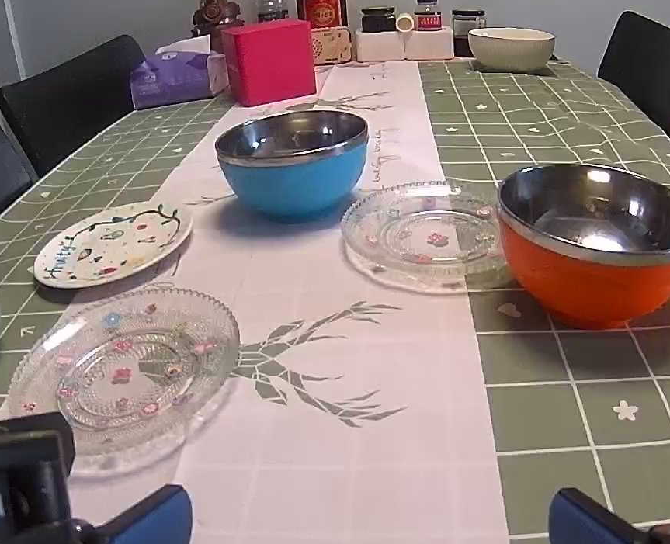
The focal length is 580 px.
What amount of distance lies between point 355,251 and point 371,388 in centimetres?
14.8

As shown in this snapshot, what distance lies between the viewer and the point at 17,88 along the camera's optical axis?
769mm

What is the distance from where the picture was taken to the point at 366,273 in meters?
0.407

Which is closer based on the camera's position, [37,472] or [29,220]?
[37,472]

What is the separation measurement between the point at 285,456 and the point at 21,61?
139.8cm

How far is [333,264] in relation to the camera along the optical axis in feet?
1.388

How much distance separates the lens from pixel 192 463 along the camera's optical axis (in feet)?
0.894

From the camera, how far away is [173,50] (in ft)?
3.104

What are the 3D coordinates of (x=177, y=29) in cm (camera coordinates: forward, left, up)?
(118.4, 35.0, 54.4)

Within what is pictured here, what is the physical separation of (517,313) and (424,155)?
0.290 metres

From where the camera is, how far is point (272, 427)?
0.289 meters

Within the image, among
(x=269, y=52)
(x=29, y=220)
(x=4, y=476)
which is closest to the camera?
(x=4, y=476)

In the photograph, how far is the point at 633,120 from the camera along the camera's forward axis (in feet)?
2.224

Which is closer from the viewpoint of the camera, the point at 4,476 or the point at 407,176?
the point at 4,476

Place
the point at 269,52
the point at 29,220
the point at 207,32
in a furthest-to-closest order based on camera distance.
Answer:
the point at 207,32 > the point at 269,52 > the point at 29,220

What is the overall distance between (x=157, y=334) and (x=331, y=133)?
0.246 m

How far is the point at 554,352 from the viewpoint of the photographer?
1.034 feet

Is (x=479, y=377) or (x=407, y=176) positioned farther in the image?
(x=407, y=176)

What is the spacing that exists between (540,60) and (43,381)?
0.875m

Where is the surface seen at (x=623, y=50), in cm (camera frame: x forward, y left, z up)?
(86.9, -48.5, 40.0)

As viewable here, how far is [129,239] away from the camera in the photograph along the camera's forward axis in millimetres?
493

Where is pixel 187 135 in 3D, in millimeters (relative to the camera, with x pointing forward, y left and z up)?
(770, 202, 191)

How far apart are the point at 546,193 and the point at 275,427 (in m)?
0.232
